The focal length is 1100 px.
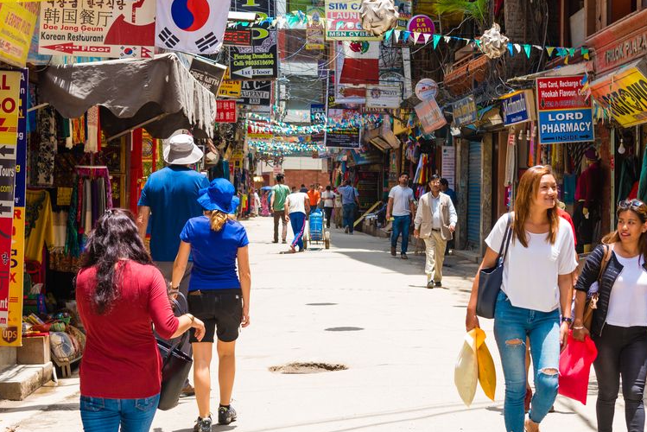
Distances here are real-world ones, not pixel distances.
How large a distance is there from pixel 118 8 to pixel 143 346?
7.00 metres

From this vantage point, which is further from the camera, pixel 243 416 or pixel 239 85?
pixel 239 85

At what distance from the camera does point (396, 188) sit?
26.8 metres

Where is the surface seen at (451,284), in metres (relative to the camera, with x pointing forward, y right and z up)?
(21.09, 2.45, -1.31)

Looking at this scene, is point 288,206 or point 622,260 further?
point 288,206

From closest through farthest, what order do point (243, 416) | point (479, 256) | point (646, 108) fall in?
point (243, 416) < point (646, 108) < point (479, 256)

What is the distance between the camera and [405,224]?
2745 cm

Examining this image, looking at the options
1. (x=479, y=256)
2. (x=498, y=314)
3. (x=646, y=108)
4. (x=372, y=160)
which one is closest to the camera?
(x=498, y=314)

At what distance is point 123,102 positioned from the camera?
11.3m

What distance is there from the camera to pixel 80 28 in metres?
10.8

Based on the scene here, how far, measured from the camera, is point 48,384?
1059cm

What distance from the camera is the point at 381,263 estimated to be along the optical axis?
26.0 metres

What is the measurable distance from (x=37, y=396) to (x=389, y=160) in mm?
44323

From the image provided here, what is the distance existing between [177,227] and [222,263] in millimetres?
999

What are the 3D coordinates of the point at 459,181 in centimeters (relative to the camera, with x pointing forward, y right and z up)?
(3398, 424, 106)

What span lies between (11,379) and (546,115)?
41.9 feet

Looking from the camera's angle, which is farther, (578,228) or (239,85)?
(239,85)

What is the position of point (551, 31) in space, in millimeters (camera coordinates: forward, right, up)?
(24295, 5098, 4120)

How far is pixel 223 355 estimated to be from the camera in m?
8.60

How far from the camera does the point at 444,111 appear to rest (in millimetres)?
32749

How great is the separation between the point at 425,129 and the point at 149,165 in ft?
49.2

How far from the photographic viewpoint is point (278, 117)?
67468mm

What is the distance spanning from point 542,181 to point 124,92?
5.66 meters
